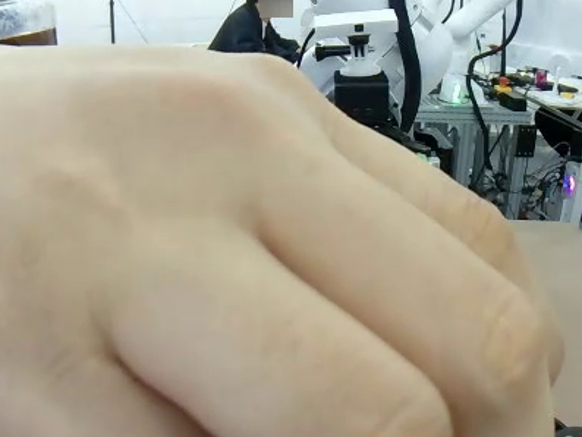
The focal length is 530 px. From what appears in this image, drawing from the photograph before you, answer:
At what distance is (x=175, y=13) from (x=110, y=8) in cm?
50.5

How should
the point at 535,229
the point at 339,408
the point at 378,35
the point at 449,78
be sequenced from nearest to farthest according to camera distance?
the point at 339,408, the point at 378,35, the point at 535,229, the point at 449,78

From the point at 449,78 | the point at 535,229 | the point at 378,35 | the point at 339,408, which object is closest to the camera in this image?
the point at 339,408

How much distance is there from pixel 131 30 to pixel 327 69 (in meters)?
3.650

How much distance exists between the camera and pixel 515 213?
7.941 feet

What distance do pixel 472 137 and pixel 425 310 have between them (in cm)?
233.1

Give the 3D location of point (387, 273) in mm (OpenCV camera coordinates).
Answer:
(13, 7, 71)

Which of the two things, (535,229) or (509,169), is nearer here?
(535,229)

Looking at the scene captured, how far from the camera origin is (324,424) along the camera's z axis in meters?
0.059

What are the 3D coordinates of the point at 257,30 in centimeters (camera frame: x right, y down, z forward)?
(-12.5, -68.2, 183.2)

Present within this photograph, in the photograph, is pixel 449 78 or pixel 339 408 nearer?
pixel 339 408

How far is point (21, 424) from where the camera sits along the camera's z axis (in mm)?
64

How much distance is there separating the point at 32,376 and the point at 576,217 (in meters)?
2.705

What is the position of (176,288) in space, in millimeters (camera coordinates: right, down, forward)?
(-14, 9, 65)

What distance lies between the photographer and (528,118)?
85.07 inches

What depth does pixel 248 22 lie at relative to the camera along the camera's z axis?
1.838 m

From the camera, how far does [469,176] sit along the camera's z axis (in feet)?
7.937

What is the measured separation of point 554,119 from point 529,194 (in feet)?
1.470

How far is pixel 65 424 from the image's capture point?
0.209ft

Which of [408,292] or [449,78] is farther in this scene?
[449,78]

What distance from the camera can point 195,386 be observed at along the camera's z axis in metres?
0.063

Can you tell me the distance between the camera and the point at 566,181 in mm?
2396

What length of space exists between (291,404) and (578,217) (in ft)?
8.842
